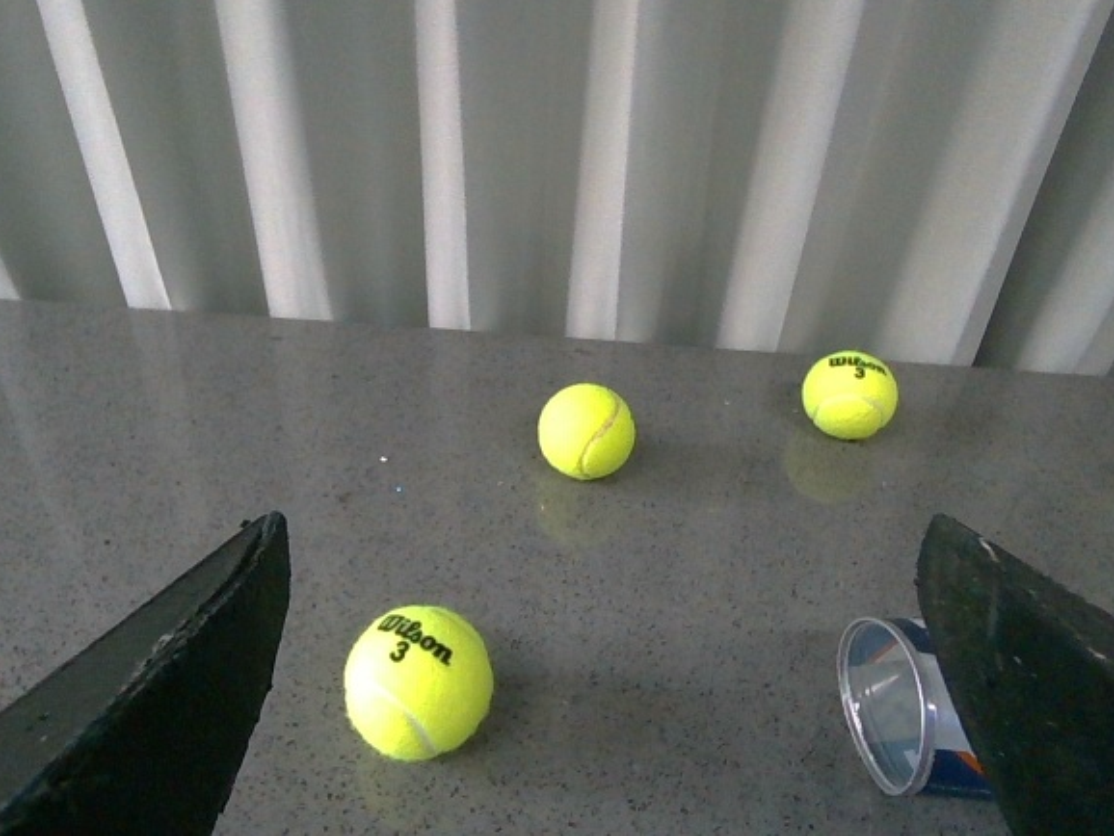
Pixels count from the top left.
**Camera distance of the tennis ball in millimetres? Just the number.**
329

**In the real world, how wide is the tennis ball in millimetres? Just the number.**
67

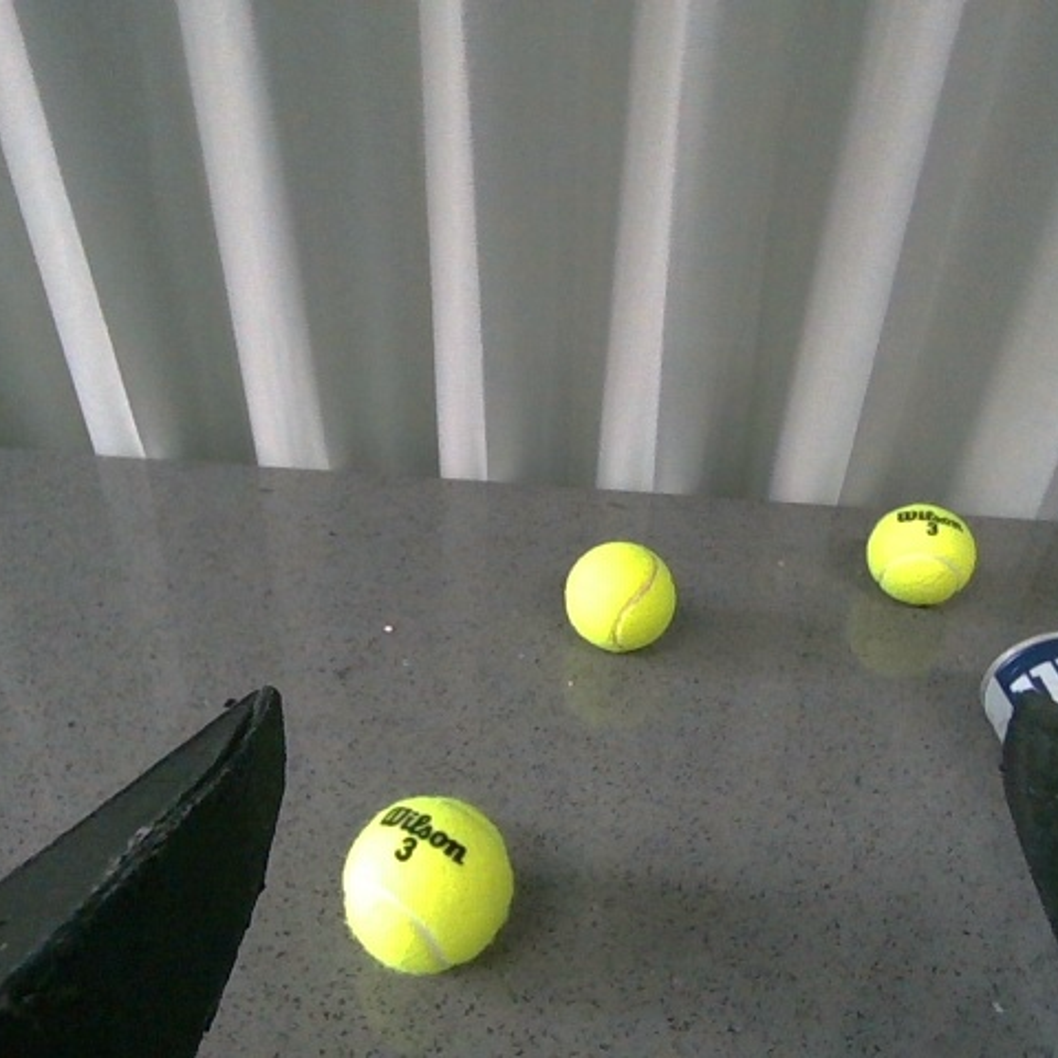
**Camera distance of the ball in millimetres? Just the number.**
327

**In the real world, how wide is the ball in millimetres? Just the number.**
67

